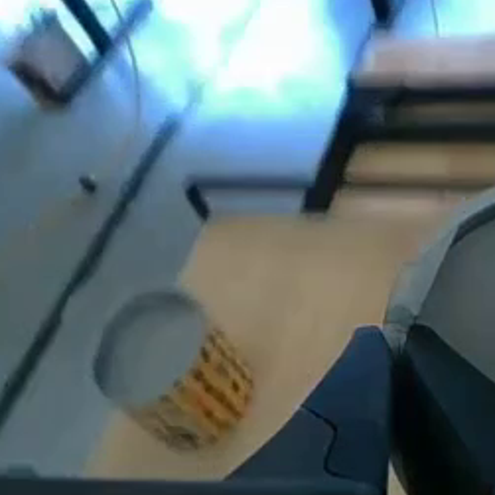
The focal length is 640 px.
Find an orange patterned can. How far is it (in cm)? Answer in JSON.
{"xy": [172, 371], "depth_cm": 29.6}
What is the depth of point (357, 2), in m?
2.464
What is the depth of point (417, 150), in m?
0.624
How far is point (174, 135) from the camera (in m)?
2.318
